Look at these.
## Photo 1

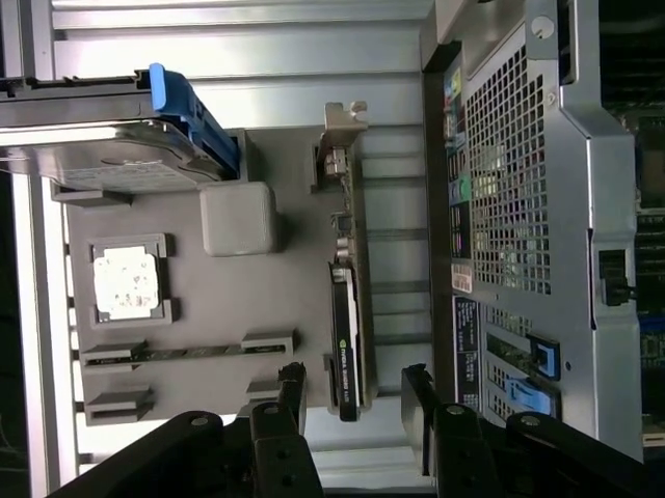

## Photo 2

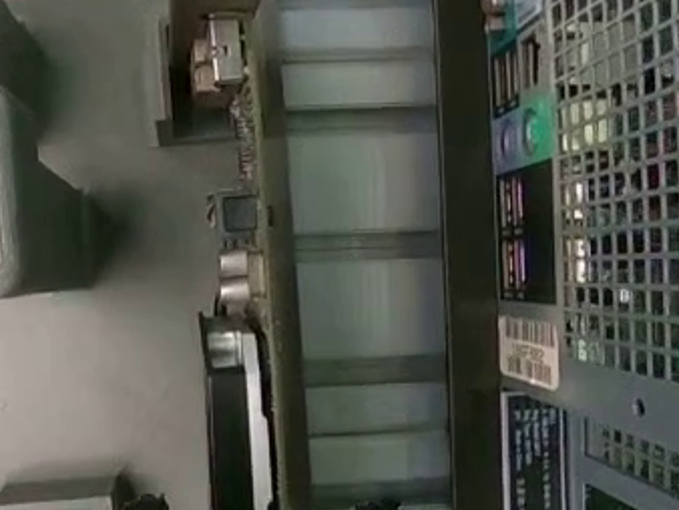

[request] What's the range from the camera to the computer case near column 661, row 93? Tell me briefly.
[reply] 16.0 cm or so.
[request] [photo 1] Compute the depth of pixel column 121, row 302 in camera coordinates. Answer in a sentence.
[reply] Its depth is about 28.4 cm.
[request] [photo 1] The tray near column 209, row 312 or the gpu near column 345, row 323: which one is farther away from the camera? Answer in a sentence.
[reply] The tray is farther.
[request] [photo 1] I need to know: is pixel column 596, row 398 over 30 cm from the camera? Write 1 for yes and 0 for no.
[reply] 0
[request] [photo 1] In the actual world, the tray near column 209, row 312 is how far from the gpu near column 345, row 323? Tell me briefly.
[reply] About 12.2 cm.
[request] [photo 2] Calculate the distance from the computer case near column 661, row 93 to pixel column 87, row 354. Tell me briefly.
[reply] Close to 16.8 cm.
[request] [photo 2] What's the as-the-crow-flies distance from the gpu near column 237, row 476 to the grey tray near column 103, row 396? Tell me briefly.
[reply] Roughly 8.6 cm.
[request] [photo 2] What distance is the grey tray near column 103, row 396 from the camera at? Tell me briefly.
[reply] 23.6 cm.
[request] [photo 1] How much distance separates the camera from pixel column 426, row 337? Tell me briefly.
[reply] Roughly 31.3 cm.
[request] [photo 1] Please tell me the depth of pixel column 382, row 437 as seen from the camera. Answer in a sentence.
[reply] It's roughly 31.4 cm from the lens.
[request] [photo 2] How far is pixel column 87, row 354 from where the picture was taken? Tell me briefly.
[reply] Roughly 23.5 cm.
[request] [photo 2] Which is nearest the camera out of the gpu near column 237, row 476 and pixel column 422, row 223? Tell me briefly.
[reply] The gpu near column 237, row 476, I think.
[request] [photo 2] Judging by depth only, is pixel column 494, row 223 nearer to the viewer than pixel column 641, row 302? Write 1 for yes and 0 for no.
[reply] 0
